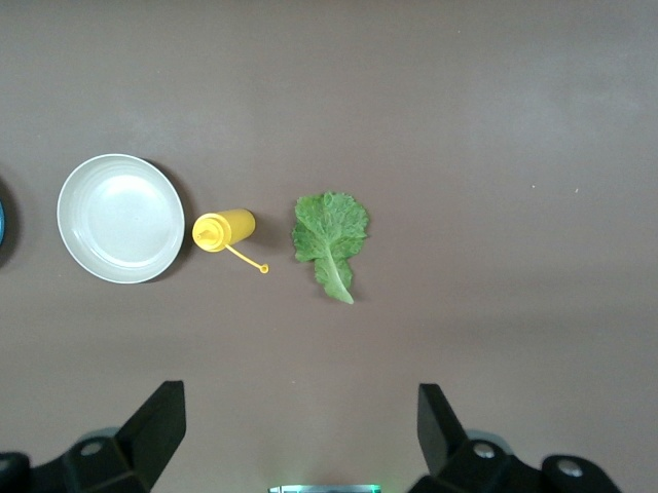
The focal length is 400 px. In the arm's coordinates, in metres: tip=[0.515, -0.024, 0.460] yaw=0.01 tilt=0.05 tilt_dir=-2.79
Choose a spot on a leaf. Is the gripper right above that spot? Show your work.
Leaf: at (330, 235)
Spot straight below the gripper: (335, 248)
Offset right in the image ~ -0.008 m
Offset up in the image ~ 0.020 m
Image right, in the arm's axes = (cos(yaw), sin(yaw)) = (cos(0.01), sin(0.01)) = (1.000, 0.010)
Image up, in the arm's axes = (-sin(yaw), cos(yaw)) = (-0.010, 1.000)
Move = offset right * image right + offset up * image up = -0.008 * (1.000, 0.010) + 0.020 * (-0.010, 1.000) = (-0.008, 0.020) m
Target = tip + move = (0.515, -0.024) + (-0.008, 0.020) = (0.507, -0.004) m
Distance to move = sqrt((-0.008)**2 + 0.020**2) = 0.022 m
Lined up (within 0.02 m)? 0.022 >= 0.02, so no
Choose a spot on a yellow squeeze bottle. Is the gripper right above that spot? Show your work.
Yellow squeeze bottle: at (218, 230)
Spot straight below the gripper: (335, 248)
Offset right in the image ~ -0.137 m
Offset up in the image ~ 0.040 m
Image right, in the arm's axes = (cos(yaw), sin(yaw)) = (cos(0.01), sin(0.01)) = (1.000, 0.010)
Image up, in the arm's axes = (-sin(yaw), cos(yaw)) = (-0.010, 1.000)
Move = offset right * image right + offset up * image up = -0.137 * (1.000, 0.010) + 0.040 * (-0.010, 1.000) = (-0.137, 0.039) m
Target = tip + move = (0.515, -0.024) + (-0.137, 0.039) = (0.378, 0.015) m
Distance to move = sqrt((-0.137)**2 + 0.039**2) = 0.142 m
Lined up (within 0.02 m)? 0.142 >= 0.02, so no
